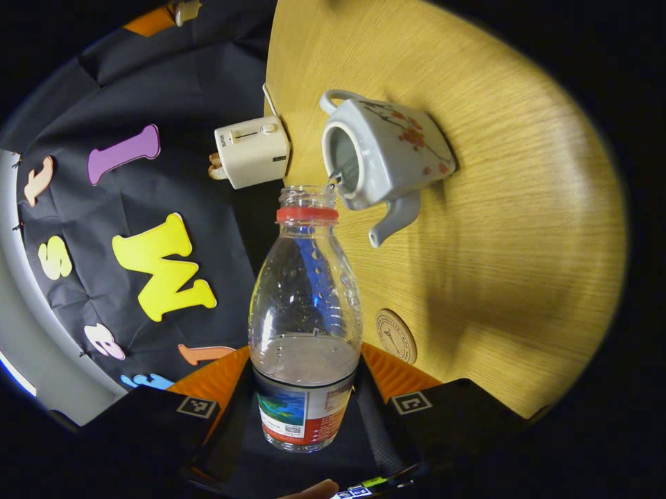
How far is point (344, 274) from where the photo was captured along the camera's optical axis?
107 mm

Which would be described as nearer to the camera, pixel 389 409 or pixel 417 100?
pixel 389 409

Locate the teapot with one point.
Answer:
(380, 156)

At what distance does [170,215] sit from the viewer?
1.625ft

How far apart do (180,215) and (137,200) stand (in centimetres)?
16.7

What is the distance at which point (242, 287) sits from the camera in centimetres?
58.9

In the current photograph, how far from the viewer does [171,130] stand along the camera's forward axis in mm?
408

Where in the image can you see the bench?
[522, 208]

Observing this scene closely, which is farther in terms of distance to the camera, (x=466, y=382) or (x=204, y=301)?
(x=204, y=301)

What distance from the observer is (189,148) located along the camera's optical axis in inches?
18.10

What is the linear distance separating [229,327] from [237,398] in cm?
61.8

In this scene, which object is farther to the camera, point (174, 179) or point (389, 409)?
point (174, 179)

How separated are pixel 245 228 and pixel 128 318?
0.611 meters

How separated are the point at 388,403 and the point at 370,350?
57 millimetres

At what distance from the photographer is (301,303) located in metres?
0.096

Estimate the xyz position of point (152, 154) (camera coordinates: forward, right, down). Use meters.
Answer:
(0.405, -0.498, -0.316)

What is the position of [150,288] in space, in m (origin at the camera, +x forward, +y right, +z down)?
(0.507, -0.573, 0.142)

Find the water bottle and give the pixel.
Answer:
[305, 312]

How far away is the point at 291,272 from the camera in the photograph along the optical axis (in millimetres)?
99

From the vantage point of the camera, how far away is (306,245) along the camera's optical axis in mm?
102
